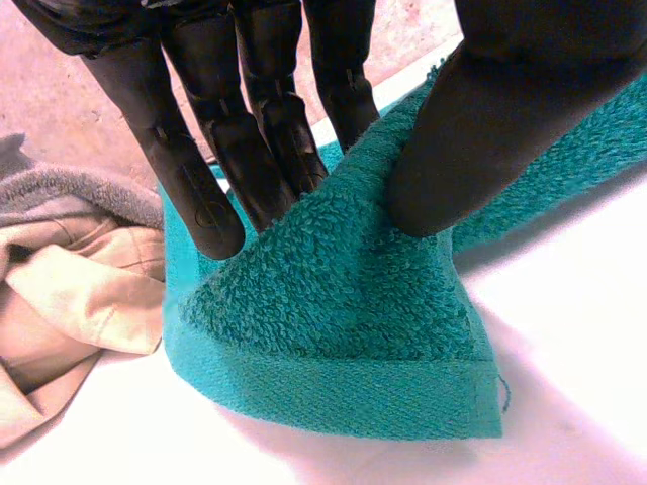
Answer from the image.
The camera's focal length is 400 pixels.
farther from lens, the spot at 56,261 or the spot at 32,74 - The spot at 32,74
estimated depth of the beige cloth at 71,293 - 23.2 centimeters
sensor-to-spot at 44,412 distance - 22.3 centimeters
